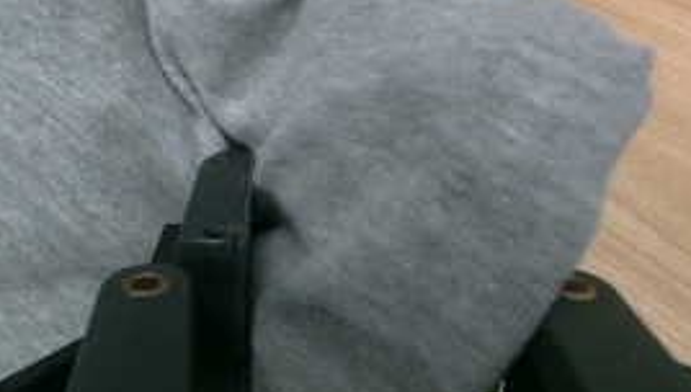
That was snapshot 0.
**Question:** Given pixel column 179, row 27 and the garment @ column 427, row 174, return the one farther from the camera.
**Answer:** pixel column 179, row 27

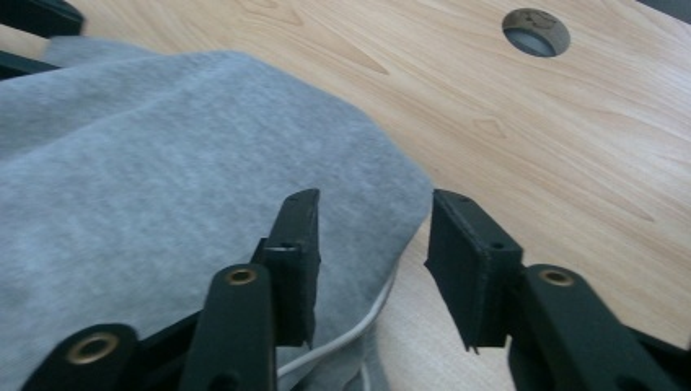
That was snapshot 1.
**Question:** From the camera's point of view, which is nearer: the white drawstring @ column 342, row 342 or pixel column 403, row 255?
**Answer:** the white drawstring @ column 342, row 342

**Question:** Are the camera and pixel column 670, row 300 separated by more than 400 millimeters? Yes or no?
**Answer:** no

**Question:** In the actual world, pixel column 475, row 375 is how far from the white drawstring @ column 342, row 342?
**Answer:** 73 millimeters

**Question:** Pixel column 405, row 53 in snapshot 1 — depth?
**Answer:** 241 millimeters

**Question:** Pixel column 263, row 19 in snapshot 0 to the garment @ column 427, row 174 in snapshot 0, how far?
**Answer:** 46 millimeters

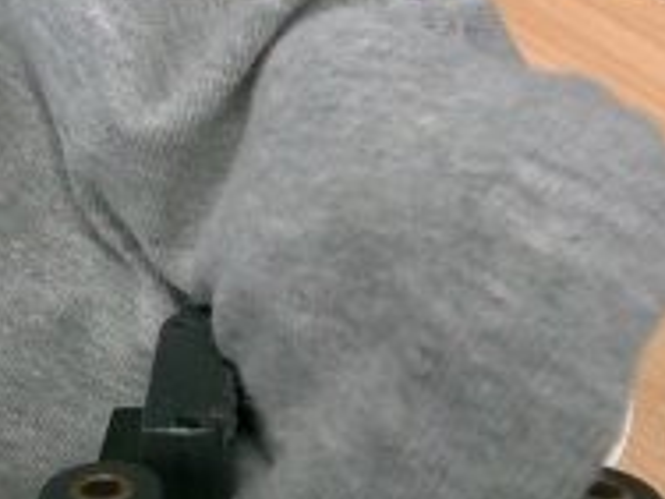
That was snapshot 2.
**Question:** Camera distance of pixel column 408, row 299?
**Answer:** 71 millimeters

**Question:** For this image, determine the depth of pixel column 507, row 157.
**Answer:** 73 millimeters

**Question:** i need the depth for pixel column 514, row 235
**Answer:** 69 millimeters

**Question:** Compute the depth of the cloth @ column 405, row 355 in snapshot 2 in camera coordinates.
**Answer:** 70 millimeters

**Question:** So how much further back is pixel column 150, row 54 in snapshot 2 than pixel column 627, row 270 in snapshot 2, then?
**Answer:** 50 millimeters

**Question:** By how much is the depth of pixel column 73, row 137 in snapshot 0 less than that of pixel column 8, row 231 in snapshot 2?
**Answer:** 22 millimeters

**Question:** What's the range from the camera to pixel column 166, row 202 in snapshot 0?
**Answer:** 96 millimeters

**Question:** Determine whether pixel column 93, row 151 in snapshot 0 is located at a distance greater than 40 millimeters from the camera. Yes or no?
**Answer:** yes

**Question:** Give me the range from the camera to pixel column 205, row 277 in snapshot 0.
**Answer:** 72 millimeters

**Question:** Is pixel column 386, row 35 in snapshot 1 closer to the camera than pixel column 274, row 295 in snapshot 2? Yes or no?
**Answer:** no

